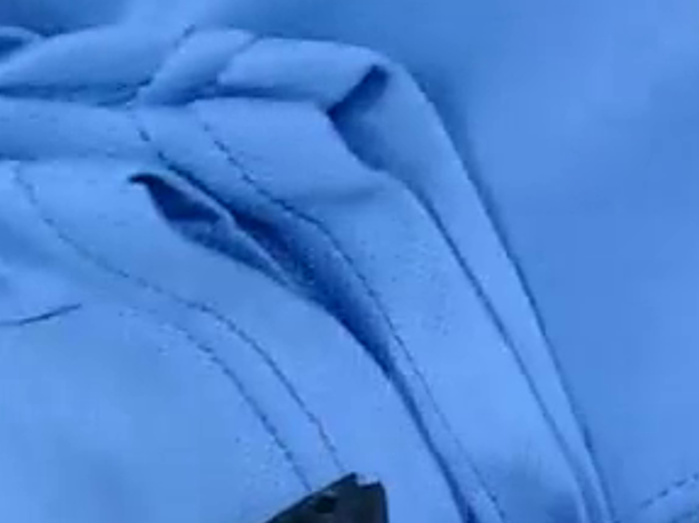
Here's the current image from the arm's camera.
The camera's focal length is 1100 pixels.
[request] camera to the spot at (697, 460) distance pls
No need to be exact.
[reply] ~15 cm
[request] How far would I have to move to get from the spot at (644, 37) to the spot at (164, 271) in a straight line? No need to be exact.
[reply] ~7 cm
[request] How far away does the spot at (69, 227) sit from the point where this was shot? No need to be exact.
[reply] ~14 cm
